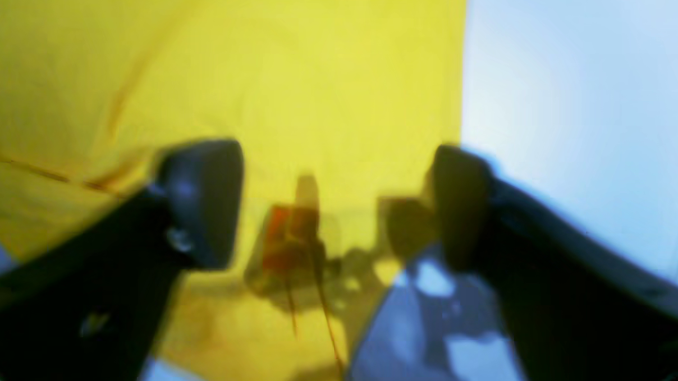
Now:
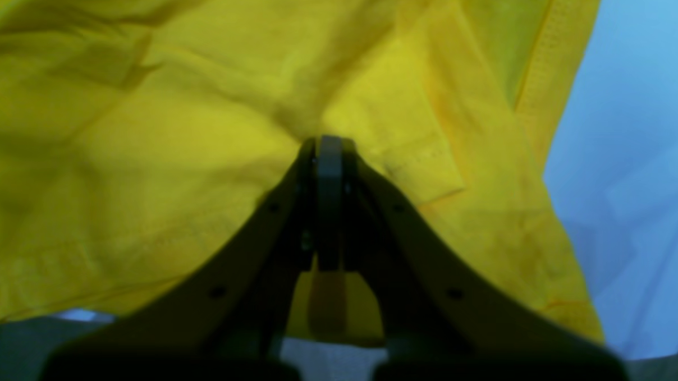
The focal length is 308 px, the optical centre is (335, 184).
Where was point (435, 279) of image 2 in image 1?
on the gripper
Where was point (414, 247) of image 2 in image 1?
on the gripper
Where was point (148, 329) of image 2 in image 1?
on the gripper
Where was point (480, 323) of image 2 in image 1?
on the gripper
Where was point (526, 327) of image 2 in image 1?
on the gripper
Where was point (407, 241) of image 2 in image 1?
on the gripper
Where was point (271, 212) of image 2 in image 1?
on the gripper
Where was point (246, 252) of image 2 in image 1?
on the gripper
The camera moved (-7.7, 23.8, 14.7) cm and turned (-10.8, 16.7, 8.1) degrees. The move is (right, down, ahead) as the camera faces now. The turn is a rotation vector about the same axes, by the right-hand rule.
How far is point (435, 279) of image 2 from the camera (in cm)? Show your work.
In image 1: it moves with the camera, so can't triangulate
Estimated depth: about 6.0 cm
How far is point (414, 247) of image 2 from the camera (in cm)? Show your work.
In image 1: it moves with the camera, so can't triangulate
Estimated depth: about 6.9 cm
